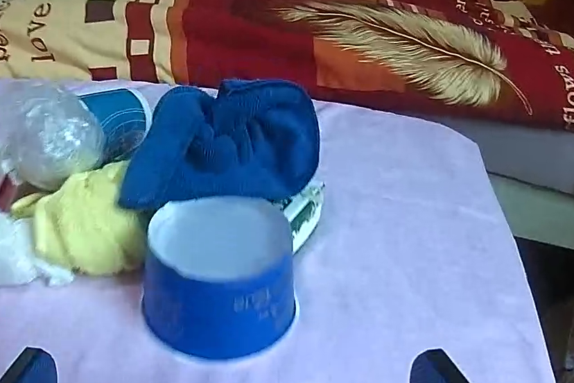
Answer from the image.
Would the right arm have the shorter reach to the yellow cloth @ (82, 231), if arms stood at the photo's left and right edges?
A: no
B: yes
A
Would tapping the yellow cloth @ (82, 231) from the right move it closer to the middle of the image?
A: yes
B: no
B
